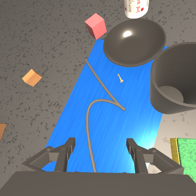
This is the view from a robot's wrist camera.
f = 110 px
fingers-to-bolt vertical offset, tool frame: 0.07 m up
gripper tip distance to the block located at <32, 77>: 0.28 m
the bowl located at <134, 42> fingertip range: 0.25 m
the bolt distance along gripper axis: 0.14 m
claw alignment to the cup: 0.13 m to the right and 0.07 m up
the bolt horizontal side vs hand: Right
